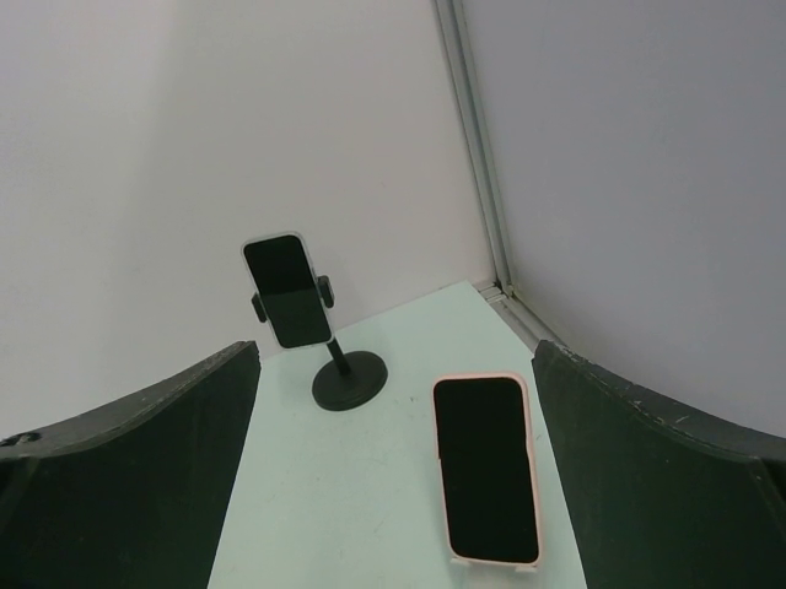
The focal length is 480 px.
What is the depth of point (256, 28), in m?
0.606
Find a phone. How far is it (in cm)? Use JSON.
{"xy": [482, 410], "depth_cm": 36.0}
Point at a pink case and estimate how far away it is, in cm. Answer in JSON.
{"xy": [482, 374], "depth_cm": 36.1}
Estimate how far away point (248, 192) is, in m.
0.691
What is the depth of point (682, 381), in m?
0.469
